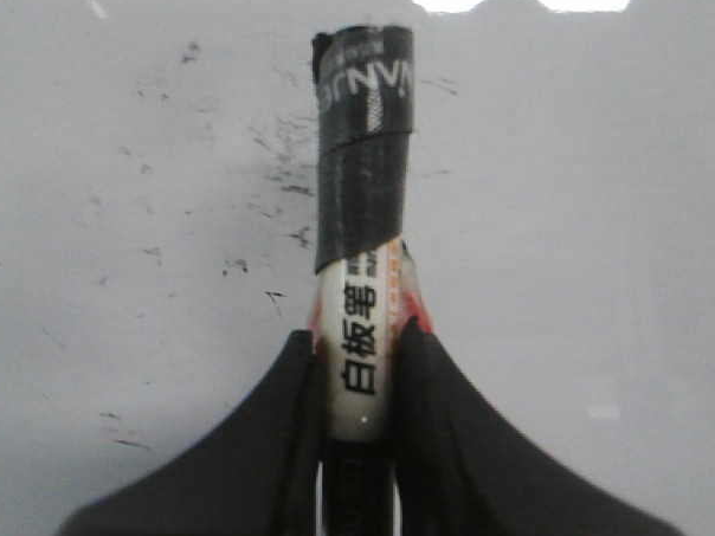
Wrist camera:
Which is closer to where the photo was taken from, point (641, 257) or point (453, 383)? Measured from the camera, the closer of point (641, 257) and point (453, 383) is point (453, 383).
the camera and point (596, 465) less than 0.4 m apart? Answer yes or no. yes
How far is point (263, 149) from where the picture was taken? The estimated depth of point (263, 149) from the camera is 0.185 m.
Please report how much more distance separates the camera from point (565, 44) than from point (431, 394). The range offset of point (565, 44) beyond point (431, 394) is 0.079 m.
